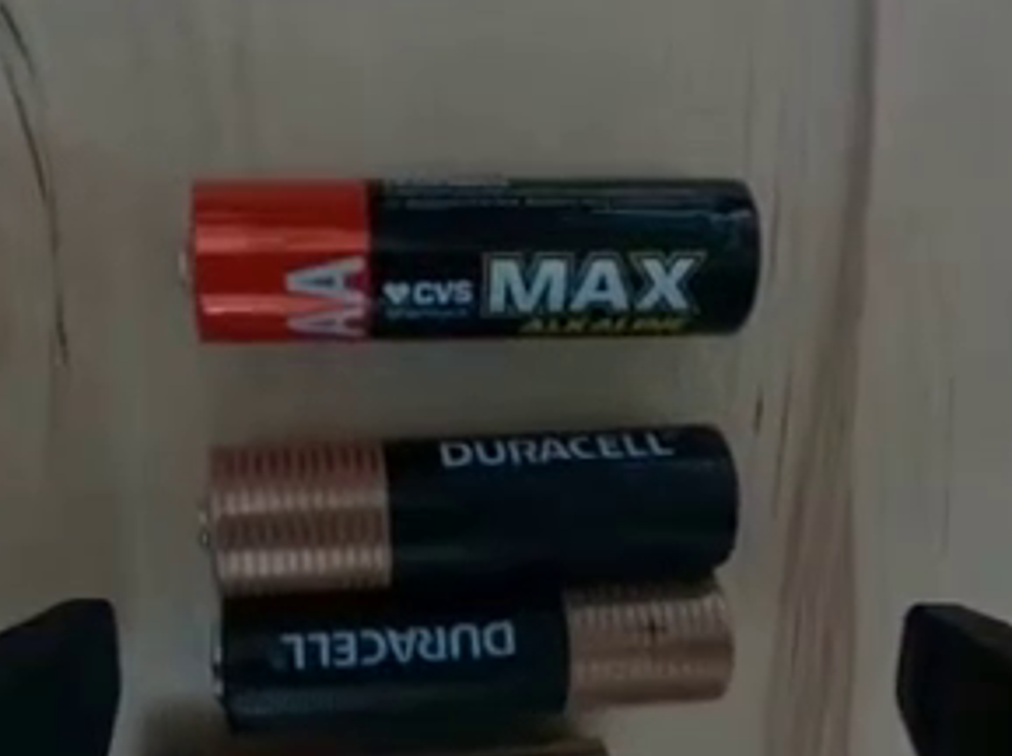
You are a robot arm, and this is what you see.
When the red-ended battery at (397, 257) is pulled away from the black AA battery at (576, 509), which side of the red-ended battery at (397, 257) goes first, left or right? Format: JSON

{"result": "left"}

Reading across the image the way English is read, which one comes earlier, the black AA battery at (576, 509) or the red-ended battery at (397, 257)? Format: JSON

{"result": "the red-ended battery"}

